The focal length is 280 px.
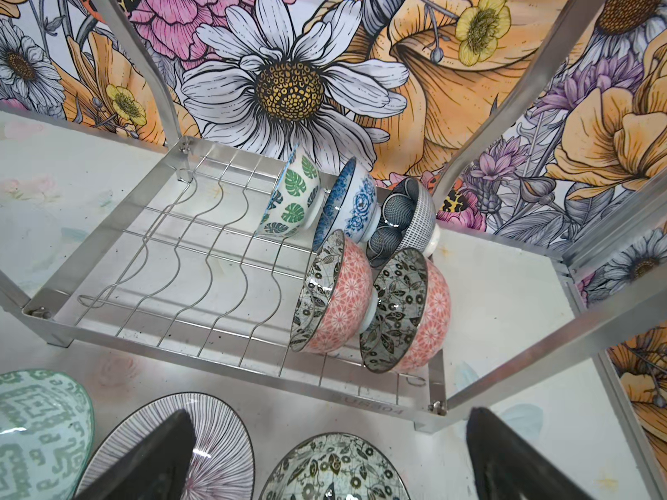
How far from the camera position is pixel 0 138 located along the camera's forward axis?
43.7 centimetres

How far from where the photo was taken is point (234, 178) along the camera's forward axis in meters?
0.429

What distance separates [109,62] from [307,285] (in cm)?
45.3

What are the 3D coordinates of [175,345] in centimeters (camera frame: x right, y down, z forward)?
(-16.9, 9.7, 29.3)

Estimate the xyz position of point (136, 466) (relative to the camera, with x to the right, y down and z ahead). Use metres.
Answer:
(-0.049, 0.050, 0.066)

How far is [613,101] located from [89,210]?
0.704 meters

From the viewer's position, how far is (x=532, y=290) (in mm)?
442

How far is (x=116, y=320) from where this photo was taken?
0.298 m

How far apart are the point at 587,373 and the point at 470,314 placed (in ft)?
0.534

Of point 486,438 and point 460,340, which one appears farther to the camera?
point 460,340

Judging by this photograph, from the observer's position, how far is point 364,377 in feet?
1.010

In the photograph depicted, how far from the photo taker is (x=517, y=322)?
0.397 m

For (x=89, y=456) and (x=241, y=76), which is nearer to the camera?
(x=89, y=456)

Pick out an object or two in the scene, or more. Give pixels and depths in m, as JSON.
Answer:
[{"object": "black-and-white leaf bowl", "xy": [337, 472], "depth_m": 0.222}]

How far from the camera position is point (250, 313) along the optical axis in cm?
33.1

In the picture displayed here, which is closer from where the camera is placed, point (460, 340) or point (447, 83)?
point (460, 340)

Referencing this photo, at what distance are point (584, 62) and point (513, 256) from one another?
26.0cm

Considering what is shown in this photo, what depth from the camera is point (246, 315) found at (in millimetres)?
328
